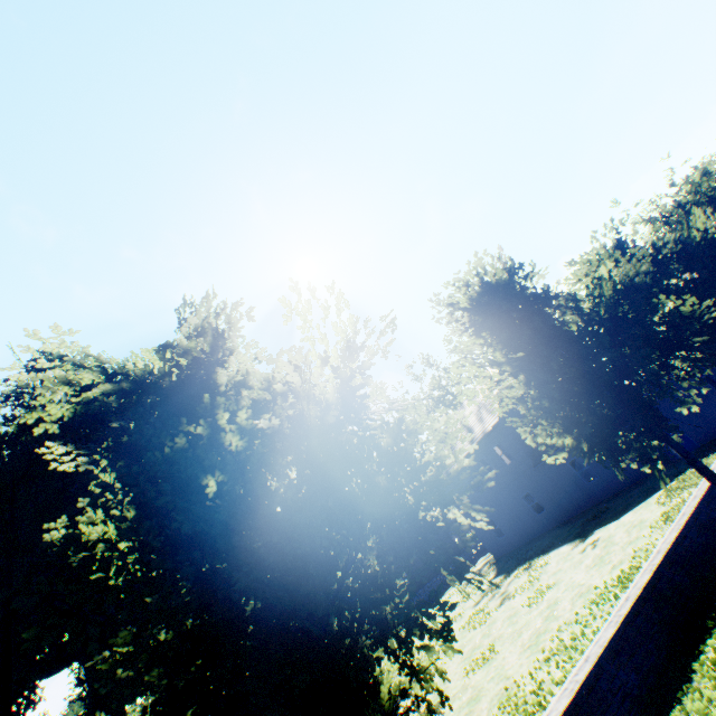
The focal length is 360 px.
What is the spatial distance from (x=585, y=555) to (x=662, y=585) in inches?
324

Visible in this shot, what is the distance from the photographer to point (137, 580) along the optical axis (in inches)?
120

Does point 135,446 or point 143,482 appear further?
point 135,446

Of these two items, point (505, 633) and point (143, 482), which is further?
point (505, 633)

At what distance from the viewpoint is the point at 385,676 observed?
13.6 ft

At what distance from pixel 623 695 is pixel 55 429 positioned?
8.57 metres

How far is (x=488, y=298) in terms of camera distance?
26.5 ft

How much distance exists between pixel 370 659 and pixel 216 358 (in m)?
3.71

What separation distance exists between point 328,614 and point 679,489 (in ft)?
49.5

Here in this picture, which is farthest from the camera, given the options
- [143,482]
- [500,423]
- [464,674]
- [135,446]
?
[500,423]

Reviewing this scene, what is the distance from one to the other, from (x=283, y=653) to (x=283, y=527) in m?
0.97

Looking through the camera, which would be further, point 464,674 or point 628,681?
point 464,674

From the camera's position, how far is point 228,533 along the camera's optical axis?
3.70 m

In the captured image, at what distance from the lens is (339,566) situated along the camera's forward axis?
3514mm

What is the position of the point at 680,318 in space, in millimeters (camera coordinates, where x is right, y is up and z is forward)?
(9206, 1133, 10211)

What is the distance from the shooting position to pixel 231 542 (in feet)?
12.0

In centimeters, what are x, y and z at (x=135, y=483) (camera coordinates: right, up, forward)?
(-209, -118, 337)

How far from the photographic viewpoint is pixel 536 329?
304 inches

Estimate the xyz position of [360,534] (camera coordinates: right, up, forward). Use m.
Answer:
(0.02, -1.47, 2.98)

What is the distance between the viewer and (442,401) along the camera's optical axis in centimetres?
4347

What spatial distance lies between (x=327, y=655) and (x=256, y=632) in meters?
0.71

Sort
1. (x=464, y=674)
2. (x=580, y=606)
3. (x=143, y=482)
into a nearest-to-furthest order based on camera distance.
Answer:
(x=143, y=482)
(x=580, y=606)
(x=464, y=674)

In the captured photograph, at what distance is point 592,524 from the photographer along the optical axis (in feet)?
56.2
